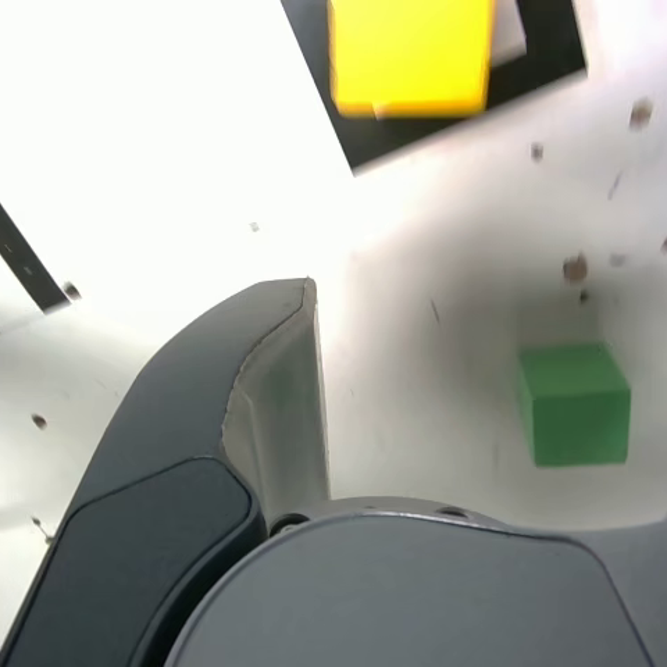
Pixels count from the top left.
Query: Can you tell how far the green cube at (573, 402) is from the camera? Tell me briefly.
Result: Estimated at 23.0 centimetres.
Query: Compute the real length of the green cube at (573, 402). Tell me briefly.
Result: Best guess, 5.6 centimetres.
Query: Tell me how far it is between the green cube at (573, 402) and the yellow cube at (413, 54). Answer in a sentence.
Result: It comes to 16.1 centimetres.
